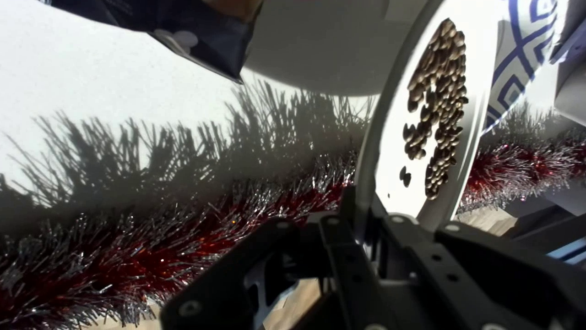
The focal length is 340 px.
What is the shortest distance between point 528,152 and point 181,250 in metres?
0.44

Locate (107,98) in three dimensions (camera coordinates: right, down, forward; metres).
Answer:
(-0.112, -0.040, 0.199)

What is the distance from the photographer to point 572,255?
0.77 m

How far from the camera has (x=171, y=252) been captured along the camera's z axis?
241 mm

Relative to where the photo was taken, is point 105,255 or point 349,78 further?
point 349,78

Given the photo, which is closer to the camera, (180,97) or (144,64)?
(144,64)

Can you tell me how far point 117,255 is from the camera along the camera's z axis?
23.5 centimetres

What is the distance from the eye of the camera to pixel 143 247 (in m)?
0.24

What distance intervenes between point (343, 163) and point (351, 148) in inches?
1.02

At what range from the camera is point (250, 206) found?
0.886 feet

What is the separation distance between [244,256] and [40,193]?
17.9 centimetres

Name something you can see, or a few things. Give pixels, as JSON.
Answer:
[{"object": "white plate", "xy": [391, 151]}, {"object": "beans", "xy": [442, 92]}]

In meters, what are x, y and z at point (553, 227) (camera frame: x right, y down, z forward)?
(0.577, 0.135, 0.752)

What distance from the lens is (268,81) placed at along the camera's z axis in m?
0.24

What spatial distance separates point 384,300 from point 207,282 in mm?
48

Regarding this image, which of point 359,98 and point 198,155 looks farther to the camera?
point 359,98

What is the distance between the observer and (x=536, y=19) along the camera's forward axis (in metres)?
0.29

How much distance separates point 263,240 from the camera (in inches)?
4.49
